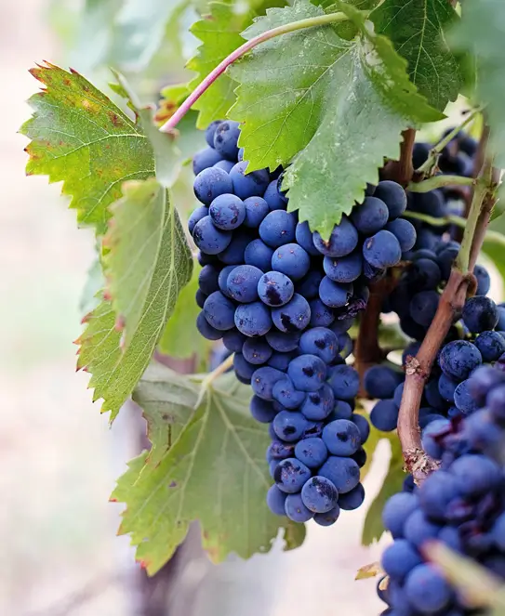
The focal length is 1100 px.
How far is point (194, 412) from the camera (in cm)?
54.4
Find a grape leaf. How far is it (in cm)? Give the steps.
Pixel: (135, 293)
Edge pixels: (111, 419), (161, 187)
Size in the image = sqrt((161 - 111)**2 + (419 - 187)**2) = 237 px
Real size ~ 9.5 cm
Distance = focal length * real size / size in the image = 1100 * 9.5 / 237 = 44.1 cm
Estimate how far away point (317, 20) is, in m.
0.434
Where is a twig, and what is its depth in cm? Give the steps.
Pixel: (422, 375)
Edge pixels: (409, 472), (454, 269)
Size in the image = sqrt((454 - 409)**2 + (472 - 269)**2) = 208 px
Real size ~ 8.5 cm
Distance = focal length * real size / size in the image = 1100 * 8.5 / 208 = 45.0 cm
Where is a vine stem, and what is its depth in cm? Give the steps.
Pixel: (244, 51)
Edge pixels: (160, 129), (340, 12)
Size in the image = sqrt((340 - 160)**2 + (129 - 12)**2) = 215 px
Real size ~ 8.5 cm
Distance = focal length * real size / size in the image = 1100 * 8.5 / 215 = 43.5 cm
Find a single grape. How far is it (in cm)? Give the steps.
Pixel: (399, 512)
Edge pixels: (389, 530), (409, 492)
Size in the image = sqrt((409 - 389)**2 + (530 - 492)**2) = 43 px
Real size ~ 1.5 cm
Distance = focal length * real size / size in the image = 1100 * 1.5 / 43 = 38.4 cm
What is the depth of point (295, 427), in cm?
45.4
